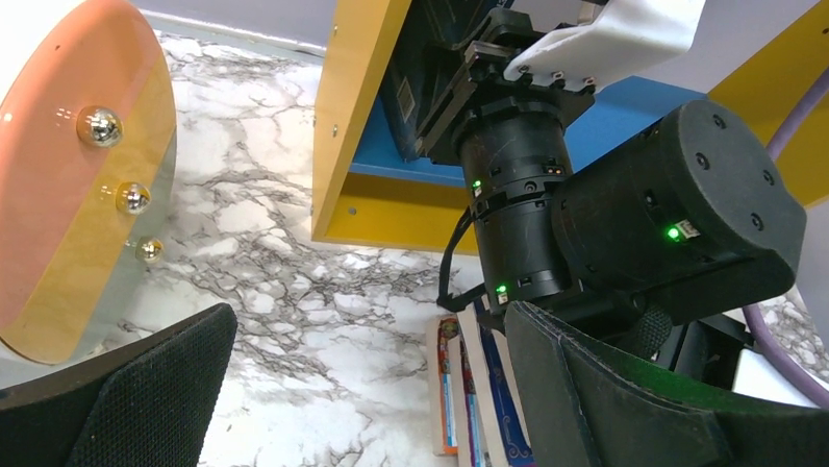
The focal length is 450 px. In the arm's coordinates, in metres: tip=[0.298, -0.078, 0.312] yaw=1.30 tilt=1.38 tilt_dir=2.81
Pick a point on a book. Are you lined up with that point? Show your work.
Book: pixel (444, 325)
Going straight down, the gripper lands at: (284, 428)
Gap right in the image ≈ 0.147 m
Gap up in the image ≈ 0.100 m
Image right, in the arm's axes = (cos(yaw), sin(yaw)) = (cos(1.30), sin(1.30)) = (0.267, 0.964)
Image up, in the arm's axes = (-sin(yaw), cos(yaw)) = (-0.964, 0.267)
Move = gap right × image right + gap up × image up = 0.147 × (0.267, 0.964) + 0.100 × (-0.964, 0.267) = (-0.057, 0.168) m
New position = tip + move = (0.298, -0.078) + (-0.057, 0.168) = (0.241, 0.090) m
Length of the move = √((-0.057)² + 0.168²) = 0.177 m
Lined up (within 0.02 m)? 0.177 ≥ 0.02, so no
